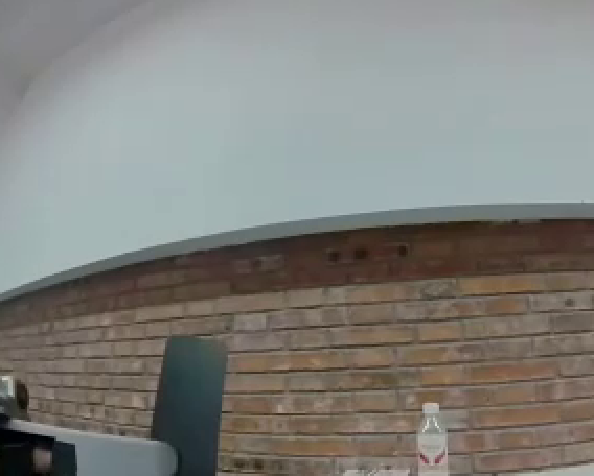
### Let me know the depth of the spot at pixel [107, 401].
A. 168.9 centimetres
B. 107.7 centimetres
B.

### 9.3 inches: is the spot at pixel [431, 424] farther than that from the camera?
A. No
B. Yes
B.

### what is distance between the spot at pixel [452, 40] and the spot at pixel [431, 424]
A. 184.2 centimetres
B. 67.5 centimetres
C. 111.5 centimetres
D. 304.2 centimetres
C.

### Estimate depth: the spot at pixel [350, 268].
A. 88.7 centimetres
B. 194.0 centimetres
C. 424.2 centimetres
A.

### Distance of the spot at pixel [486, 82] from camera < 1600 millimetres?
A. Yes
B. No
A.

